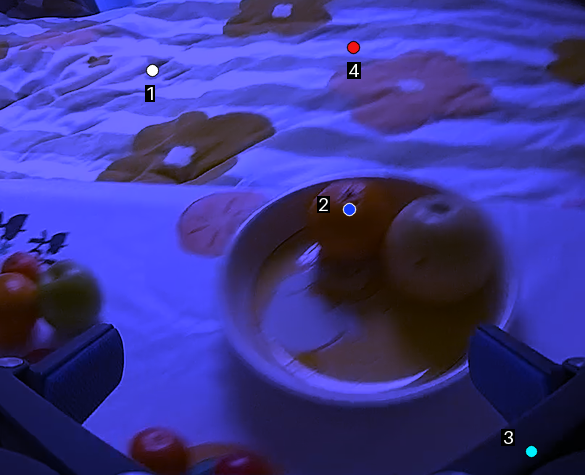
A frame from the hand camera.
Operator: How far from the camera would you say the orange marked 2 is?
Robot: 36.7 centimeters
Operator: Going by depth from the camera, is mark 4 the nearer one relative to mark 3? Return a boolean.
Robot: false
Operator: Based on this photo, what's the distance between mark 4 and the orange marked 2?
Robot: 77.3 centimeters
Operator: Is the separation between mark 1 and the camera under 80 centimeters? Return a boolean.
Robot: false
